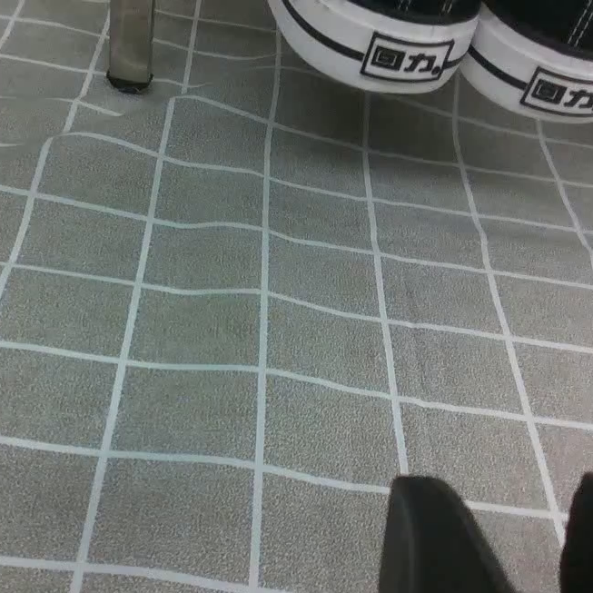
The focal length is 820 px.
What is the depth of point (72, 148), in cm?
37.3
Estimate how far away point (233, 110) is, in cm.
41.9
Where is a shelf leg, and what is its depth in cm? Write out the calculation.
Location: (131, 46)
Opposite edges: (107, 45), (153, 47)
Apparent size = √((153 − 107)² + (47 − 45)²) = 46 px
True size ≈ 2.3 cm
Distance from the camera = focal length × true size / apparent size = 820 × 2.3 / 46 = 41.0 cm
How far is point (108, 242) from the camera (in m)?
0.334
